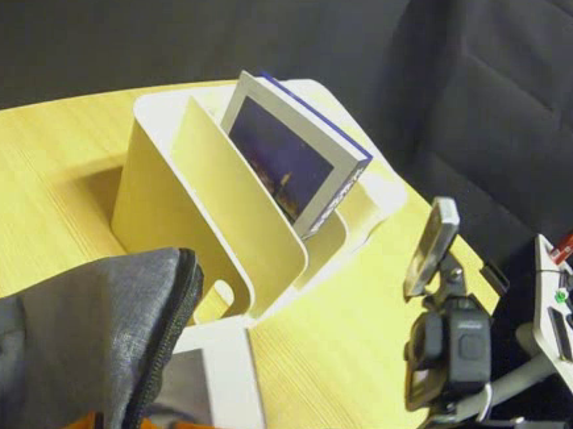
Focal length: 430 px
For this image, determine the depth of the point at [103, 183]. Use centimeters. I'd say 54.2 cm.
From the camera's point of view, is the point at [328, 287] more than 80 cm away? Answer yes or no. No.
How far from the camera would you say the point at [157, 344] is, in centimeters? About 12.7 cm from the camera.
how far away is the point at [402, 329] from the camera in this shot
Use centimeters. 61.8 cm, roughly.
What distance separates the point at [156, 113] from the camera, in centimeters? Maybe 42.8 cm.
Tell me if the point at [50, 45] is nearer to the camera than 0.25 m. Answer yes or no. No.
